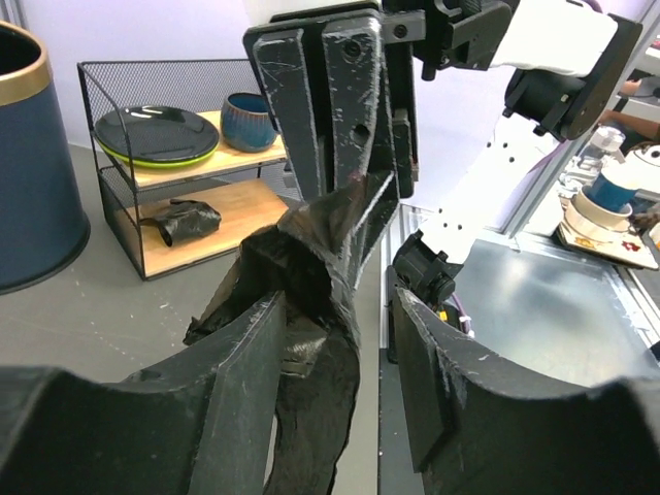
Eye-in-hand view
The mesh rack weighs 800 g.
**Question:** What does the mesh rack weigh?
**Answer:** 800 g

**Question:** Which is the far one, the dark plate near 155,132 or the bag near 309,320? Reply in plain English.
**Answer:** Of the dark plate near 155,132 and the bag near 309,320, the more distant from the viewpoint is the dark plate.

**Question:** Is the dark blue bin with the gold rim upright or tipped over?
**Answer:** The bin is standing upright.

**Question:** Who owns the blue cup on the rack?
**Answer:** I can't tell from the photo who owns it.

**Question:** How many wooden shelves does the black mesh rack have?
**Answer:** Two shelves

**Question:** Estimate the distance from the camera to the spot at 185,267. [cm] A rough figure will do. Reply in plain English.
**Answer:** The spot at 185,267 appears at a camera distance of 61cm.

**Question:** Depth to the spot near 180,220, please. [cm] A rough figure will do. Reply in plain English.
**Answer:** Relative to the camera, the spot near 180,220 sits at a depth of 61cm.

